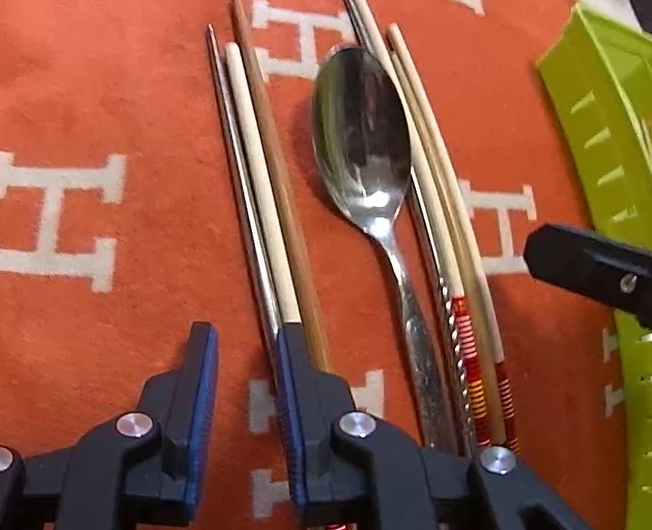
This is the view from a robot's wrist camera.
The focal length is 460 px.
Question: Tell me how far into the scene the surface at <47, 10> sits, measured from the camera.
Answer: 13.6 centimeters

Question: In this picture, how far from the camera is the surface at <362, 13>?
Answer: 18.6 centimeters

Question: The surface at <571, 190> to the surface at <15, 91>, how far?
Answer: 25.2 centimeters

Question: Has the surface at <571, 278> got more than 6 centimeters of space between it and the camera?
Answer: yes

